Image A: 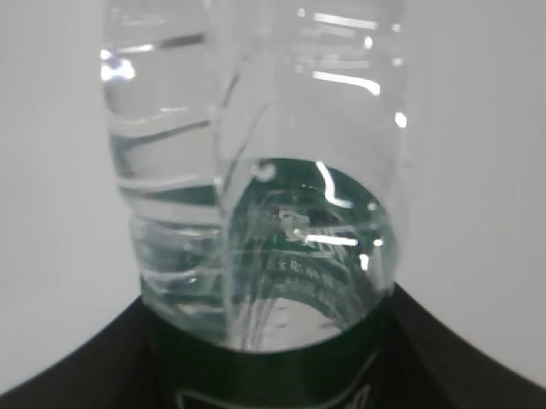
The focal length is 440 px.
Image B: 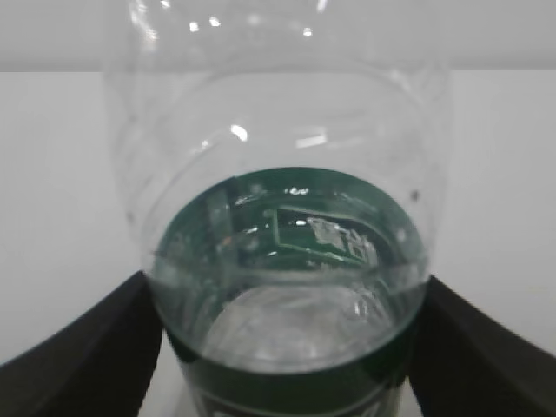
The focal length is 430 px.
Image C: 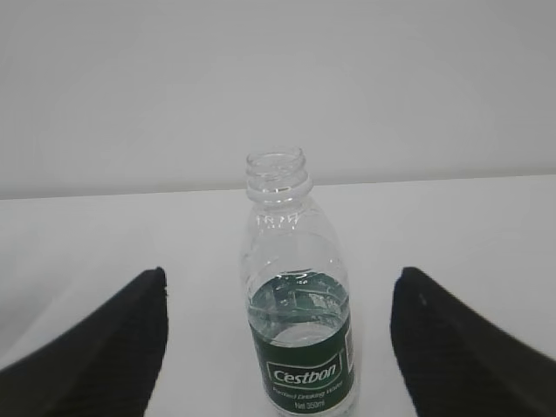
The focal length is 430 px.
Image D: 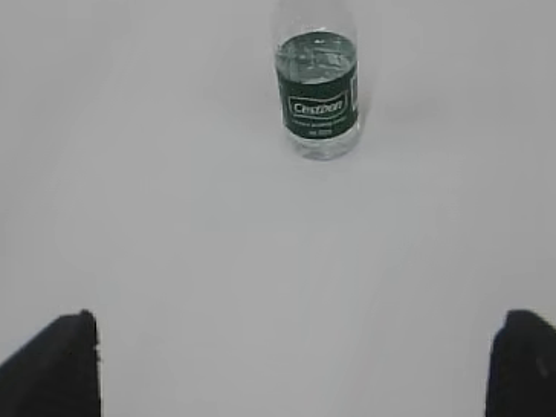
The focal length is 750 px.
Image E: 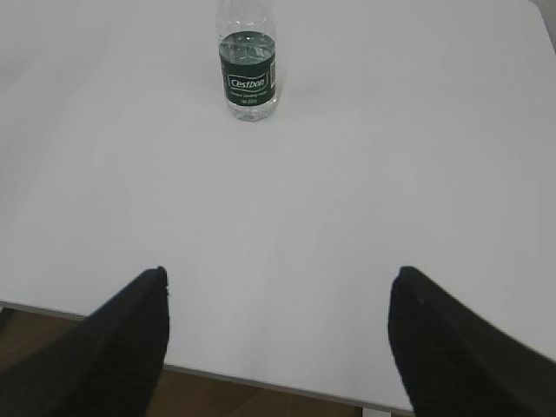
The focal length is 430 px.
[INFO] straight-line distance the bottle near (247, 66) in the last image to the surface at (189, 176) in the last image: 12 cm
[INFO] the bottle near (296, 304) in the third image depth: 22 cm
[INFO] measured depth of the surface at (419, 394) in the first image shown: 8 cm
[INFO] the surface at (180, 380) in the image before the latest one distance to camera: 46 cm
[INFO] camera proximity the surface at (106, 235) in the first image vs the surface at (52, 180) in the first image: The surface at (52, 180) in the first image
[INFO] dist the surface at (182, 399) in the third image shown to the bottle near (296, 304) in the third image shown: 13 cm
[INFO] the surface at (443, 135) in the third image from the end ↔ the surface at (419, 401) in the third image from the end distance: 44 cm
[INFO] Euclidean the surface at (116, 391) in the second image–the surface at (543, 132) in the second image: 27 cm
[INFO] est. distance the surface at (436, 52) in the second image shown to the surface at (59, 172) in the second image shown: 30 cm
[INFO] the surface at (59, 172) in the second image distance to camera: 27 cm
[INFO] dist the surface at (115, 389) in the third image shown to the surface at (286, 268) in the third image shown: 14 cm
